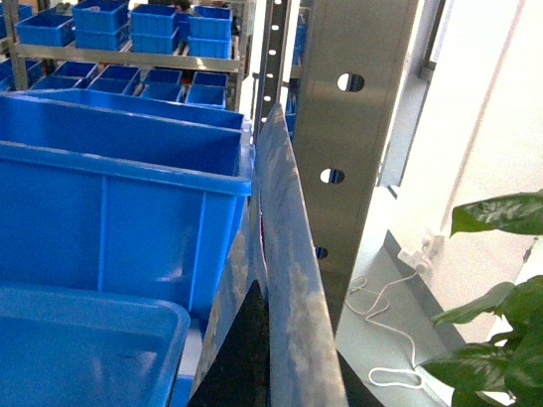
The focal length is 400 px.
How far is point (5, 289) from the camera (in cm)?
41.7
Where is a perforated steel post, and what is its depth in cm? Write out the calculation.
Location: (354, 103)
Opposite edges: (296, 122), (385, 142)
Span in pixels = √((385 - 296)² + (142 - 122)²) = 91 px
Actual span ≈ 4.8 cm
Distance from the camera = focal length · actual span / span in pixels = 400 · 4.8 / 91 = 21.1 cm
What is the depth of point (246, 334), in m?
0.075
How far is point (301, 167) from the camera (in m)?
0.212
